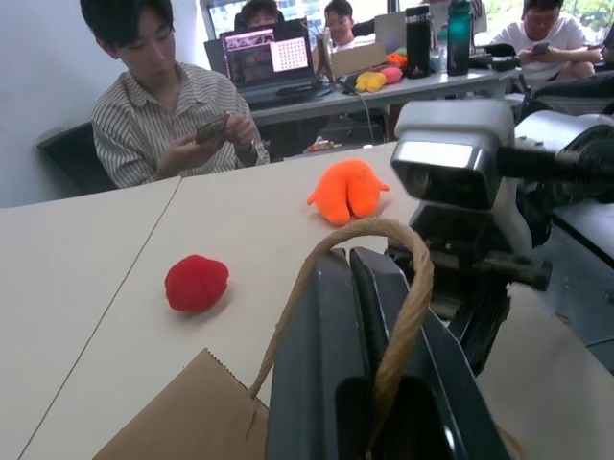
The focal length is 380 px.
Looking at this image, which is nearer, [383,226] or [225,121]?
[383,226]

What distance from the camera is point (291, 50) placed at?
116.2 centimetres

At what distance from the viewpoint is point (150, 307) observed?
1.333 feet

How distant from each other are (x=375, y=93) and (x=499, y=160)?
101.4 centimetres

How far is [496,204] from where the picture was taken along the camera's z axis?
0.171 metres

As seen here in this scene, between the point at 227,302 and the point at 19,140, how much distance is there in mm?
891

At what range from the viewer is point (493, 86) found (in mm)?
1076

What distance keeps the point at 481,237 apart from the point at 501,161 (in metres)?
0.040

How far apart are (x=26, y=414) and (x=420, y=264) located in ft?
1.225

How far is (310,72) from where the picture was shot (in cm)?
117.9

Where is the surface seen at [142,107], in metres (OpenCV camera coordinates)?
(-0.395, -0.299, 0.906)

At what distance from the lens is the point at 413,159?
0.160 metres

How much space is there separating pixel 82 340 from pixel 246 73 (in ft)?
3.384

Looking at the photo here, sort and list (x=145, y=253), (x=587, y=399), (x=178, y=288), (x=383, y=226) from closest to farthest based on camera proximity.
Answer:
(x=383, y=226)
(x=587, y=399)
(x=178, y=288)
(x=145, y=253)

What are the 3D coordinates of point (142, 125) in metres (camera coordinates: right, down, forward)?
(-0.394, -0.257, 0.905)

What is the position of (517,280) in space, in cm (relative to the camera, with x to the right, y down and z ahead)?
(9.8, 2.3, 17.5)

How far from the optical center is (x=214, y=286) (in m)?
0.382

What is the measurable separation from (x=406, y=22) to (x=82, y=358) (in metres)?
1.158

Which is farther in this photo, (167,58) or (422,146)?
(167,58)

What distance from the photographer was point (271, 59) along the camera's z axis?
1.180 metres

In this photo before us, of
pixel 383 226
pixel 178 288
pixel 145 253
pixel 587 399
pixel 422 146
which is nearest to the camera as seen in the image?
pixel 383 226

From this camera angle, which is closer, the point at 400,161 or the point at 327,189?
the point at 400,161

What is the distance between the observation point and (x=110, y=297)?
1.432 feet
